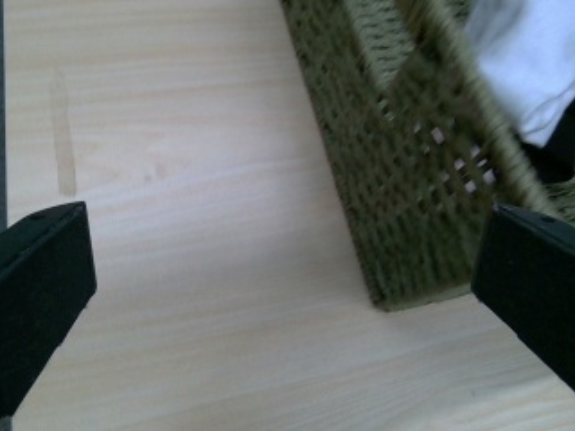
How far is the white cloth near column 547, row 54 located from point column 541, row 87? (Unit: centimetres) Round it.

I'd say 2 centimetres.

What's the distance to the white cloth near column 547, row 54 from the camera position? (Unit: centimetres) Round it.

Estimated at 21 centimetres.

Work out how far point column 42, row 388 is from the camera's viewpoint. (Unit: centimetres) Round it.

It's roughly 17 centimetres from the lens.

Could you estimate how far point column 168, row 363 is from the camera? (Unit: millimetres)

Roughly 187 millimetres from the viewpoint.

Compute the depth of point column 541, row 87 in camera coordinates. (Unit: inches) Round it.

I'd say 8 inches.

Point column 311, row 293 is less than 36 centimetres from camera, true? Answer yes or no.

Yes

